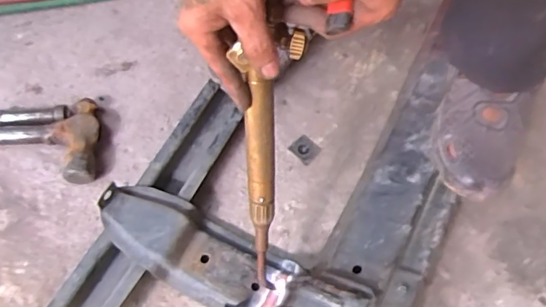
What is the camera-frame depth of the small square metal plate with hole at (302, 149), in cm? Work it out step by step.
Opposite edges: (294, 140), (314, 158)
Real span parallel to the image plane ≈ 3.8 cm
Span in pixels = √((314 - 294)² + (158 - 140)²) = 27 px
Focal length ≈ 510 px
Distance from the camera = focal length × real span / span in pixels = 510 × 3.8 / 27 = 71.8 cm
